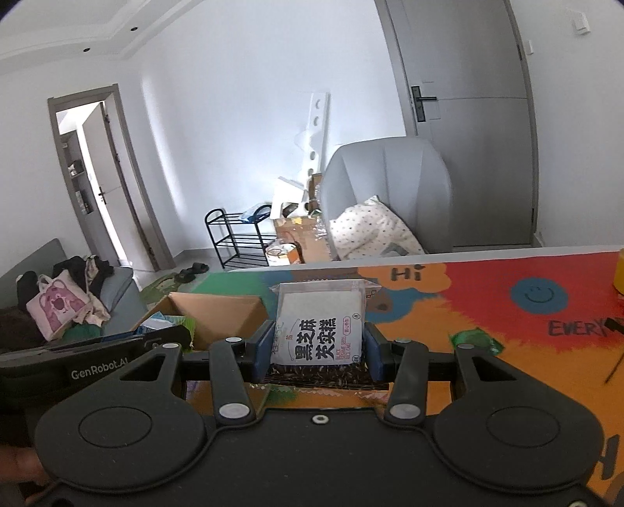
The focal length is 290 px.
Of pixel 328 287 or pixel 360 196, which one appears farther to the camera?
pixel 360 196

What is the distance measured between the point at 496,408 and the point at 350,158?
3.501 feet

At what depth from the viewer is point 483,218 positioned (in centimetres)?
176.6

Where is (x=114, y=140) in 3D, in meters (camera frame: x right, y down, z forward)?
(-2.075, -1.177, 2.219)

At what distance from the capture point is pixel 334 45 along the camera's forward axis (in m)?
1.539

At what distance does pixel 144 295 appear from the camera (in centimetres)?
233.2

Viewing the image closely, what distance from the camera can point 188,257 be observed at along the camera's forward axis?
2.820 metres

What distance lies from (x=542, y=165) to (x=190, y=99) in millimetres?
2694

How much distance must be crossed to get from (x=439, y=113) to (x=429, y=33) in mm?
543

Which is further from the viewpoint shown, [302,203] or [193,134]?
[193,134]

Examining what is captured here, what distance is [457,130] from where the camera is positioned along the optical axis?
155.9 cm

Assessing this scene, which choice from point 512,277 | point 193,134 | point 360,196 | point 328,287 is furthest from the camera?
point 193,134

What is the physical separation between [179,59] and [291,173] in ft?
4.935

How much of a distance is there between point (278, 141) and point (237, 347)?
6.926 ft

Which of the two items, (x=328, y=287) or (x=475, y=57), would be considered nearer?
(x=328, y=287)

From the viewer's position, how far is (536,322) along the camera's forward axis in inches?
11.41

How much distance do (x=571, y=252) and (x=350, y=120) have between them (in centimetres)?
166.4

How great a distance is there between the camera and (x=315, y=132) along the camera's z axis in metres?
1.798

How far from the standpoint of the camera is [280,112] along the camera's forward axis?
6.184 ft

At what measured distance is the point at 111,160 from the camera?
2.306 meters

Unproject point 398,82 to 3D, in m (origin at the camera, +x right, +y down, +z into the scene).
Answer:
(0.483, -1.086, 1.534)

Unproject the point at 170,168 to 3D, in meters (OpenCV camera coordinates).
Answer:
(-1.458, -0.860, 2.464)

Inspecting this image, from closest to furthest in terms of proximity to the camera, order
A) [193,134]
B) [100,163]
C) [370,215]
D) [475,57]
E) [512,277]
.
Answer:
[512,277] → [370,215] → [475,57] → [193,134] → [100,163]
